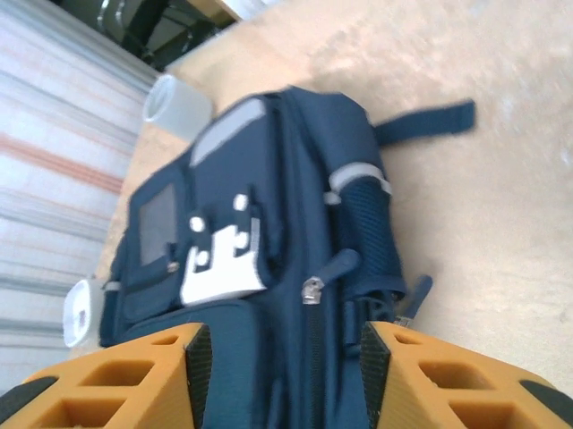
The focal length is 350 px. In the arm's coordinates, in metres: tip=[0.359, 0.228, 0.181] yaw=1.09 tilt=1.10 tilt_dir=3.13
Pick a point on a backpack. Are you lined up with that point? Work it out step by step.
Backpack: pixel (257, 239)
Going straight down, the gripper lands at: (481, 366)
Offset right in the image ≈ -0.116 m
Offset up in the image ≈ 0.091 m
Image right, in the arm's axes = (cos(yaw), sin(yaw)) = (cos(1.09), sin(1.09)) = (0.462, 0.887)
Image up, in the arm's axes = (-sin(yaw), cos(yaw)) = (-0.887, 0.462)
Move = offset right * image right + offset up * image up = -0.116 * (0.462, 0.887) + 0.091 * (-0.887, 0.462) = (-0.134, -0.061) m
Target = tip + move = (0.359, 0.228) + (-0.134, -0.061) = (0.225, 0.167) m
Length of the move = sqrt((-0.134)^2 + (-0.061)^2) = 0.147 m
Lined up (within 0.02 m)? 0.147 >= 0.02, so no
